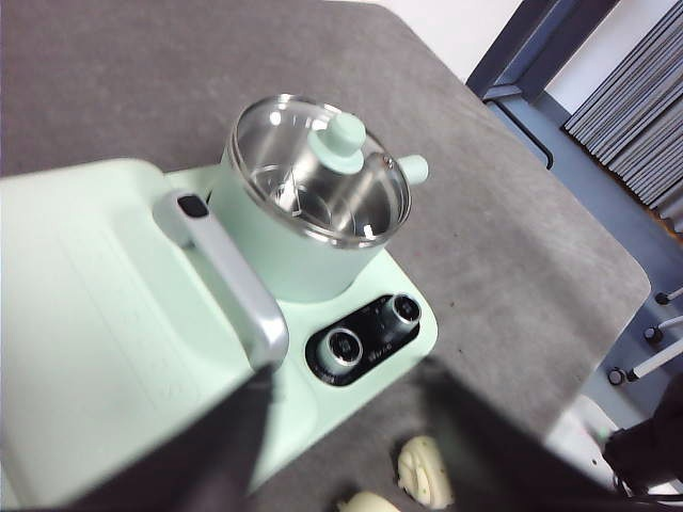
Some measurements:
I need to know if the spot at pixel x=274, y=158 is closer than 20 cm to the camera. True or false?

false

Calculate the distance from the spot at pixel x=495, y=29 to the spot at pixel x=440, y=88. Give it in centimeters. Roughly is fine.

59 cm

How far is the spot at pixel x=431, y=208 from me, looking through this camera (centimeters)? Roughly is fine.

69 cm

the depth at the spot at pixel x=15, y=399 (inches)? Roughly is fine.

10 in

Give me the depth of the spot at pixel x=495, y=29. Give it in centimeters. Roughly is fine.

138 cm

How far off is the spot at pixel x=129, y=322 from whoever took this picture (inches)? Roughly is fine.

12 in

